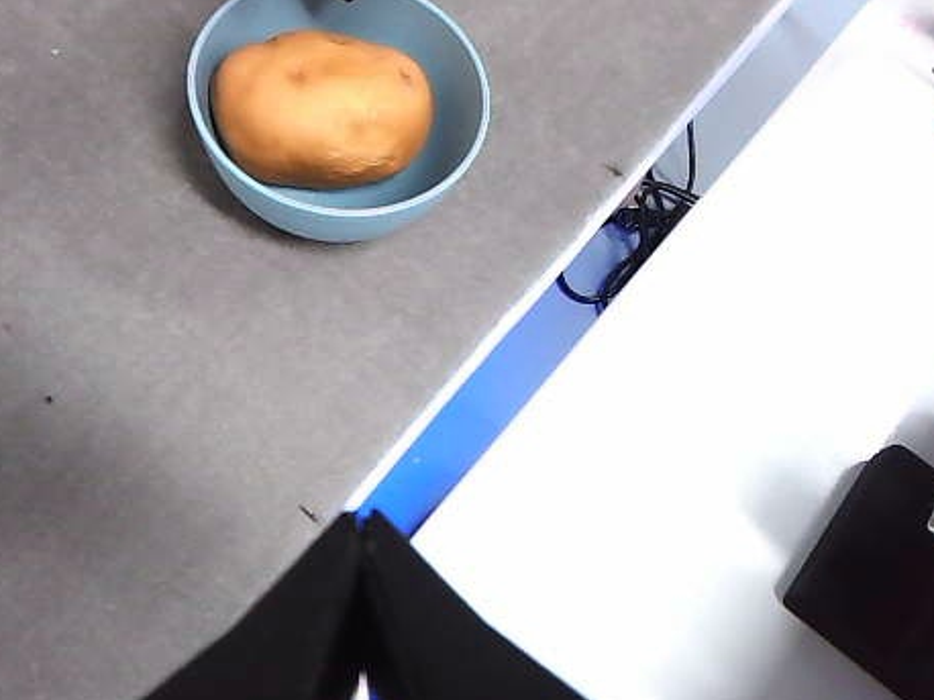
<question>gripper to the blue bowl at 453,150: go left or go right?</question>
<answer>Right</answer>
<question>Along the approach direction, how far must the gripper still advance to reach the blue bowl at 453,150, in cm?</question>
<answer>28.1 cm</answer>
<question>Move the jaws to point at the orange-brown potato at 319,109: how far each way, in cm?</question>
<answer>1.7 cm to the left and 3.3 cm up</answer>
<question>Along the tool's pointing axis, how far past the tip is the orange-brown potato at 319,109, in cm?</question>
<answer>27.7 cm</answer>
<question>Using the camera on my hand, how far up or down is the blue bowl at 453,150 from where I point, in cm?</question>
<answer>1.7 cm up</answer>
